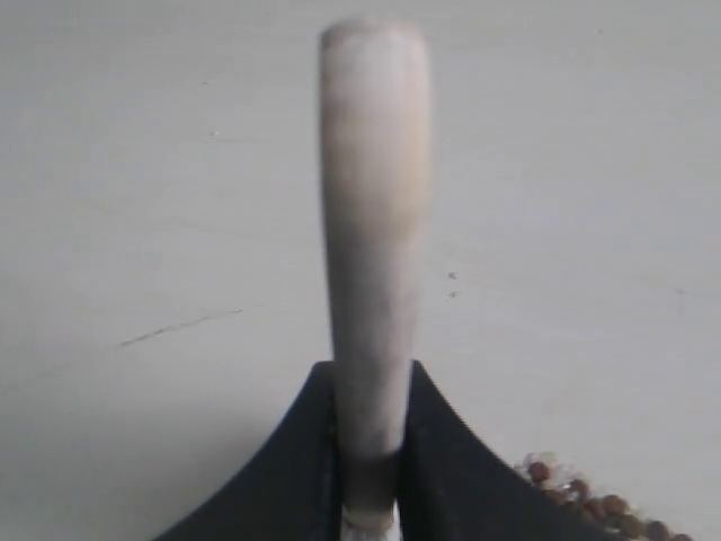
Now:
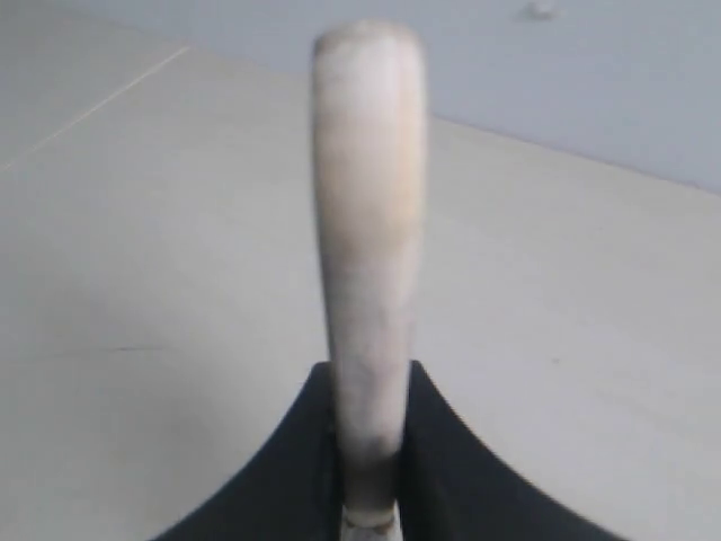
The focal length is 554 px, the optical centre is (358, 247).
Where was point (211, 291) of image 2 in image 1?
[223, 230]
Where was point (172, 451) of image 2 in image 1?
hidden
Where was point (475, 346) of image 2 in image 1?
[624, 190]
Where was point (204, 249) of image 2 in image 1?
[181, 184]
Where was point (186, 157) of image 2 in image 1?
[86, 84]
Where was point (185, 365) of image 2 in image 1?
[240, 333]
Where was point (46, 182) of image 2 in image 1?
out of view
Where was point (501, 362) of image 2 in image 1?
[666, 197]
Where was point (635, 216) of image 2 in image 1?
[700, 18]
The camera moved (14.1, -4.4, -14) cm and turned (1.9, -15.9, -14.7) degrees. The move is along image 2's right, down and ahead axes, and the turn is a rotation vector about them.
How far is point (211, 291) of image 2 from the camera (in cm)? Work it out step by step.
Same point in image 1: (223, 230)
Lens distortion: small
With the camera's turn undone = (223, 230) rotated by (-1.9, 15.9, 14.7) degrees = (384, 235)
Shift in x = 384 − 211 = 173 px
Pixels from centre = 384 − 358 = 26 px
Depth = (focal length × move right − pixels from centre × move ahead) ÷ shift = (554 × 14.1 − 26 × (-14)) ÷ 173 = (7811.4 − (-364)) ÷ 173 = 8175.4 ÷ 173 = 47.3 cm
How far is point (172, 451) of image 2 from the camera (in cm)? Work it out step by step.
Same point in image 1: hidden, so can't triangulate
Estimated depth ≈ 37.9 cm
